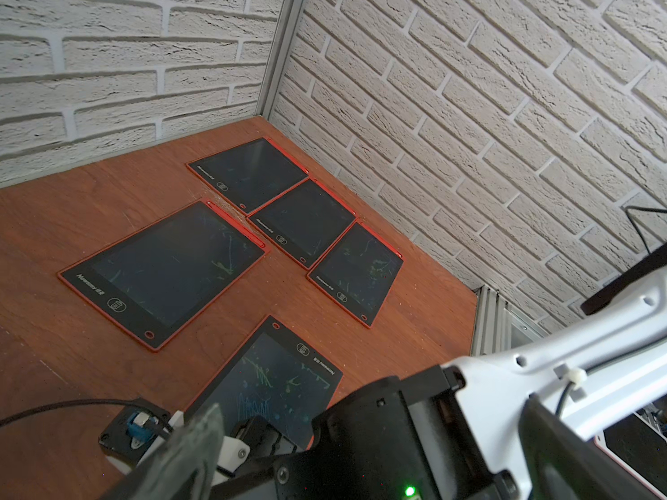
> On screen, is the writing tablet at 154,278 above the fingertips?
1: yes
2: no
1: yes
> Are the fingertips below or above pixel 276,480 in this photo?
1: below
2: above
2: above
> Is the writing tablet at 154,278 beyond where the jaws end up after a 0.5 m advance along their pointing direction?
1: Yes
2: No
2: No
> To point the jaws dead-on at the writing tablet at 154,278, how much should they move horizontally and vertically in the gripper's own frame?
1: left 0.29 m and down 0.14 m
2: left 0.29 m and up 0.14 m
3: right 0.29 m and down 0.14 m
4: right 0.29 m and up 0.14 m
1: left 0.29 m and down 0.14 m
